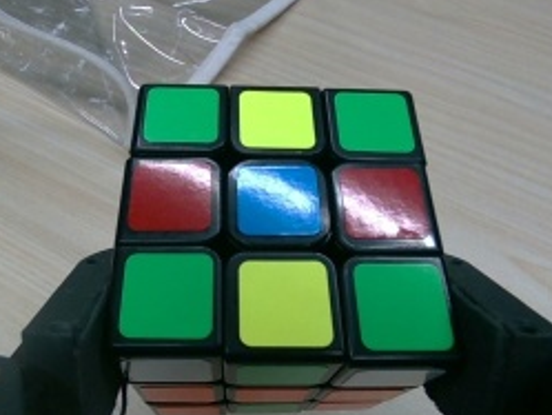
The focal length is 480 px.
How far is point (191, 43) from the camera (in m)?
0.28
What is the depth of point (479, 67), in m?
0.28
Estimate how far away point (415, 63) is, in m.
0.28
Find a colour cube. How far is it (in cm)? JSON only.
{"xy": [282, 300], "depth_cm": 7.6}
